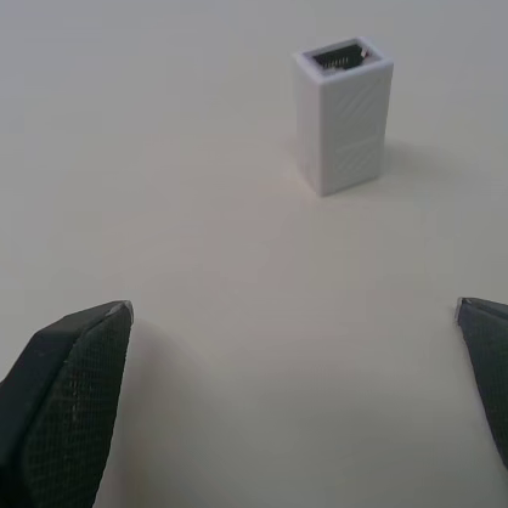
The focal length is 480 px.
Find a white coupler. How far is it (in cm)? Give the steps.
Position in the image: (345, 113)
Opposite edges: (341, 41), (349, 188)
Span in pixels = √((349 - 341)² + (188 - 41)²) = 147 px
Real span ≈ 3.8 cm
Depth = focal length × real span / span in pixels = 480 × 3.8 / 147 = 12.4 cm
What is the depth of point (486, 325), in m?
0.087
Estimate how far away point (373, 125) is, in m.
0.123
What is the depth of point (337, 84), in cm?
11.0
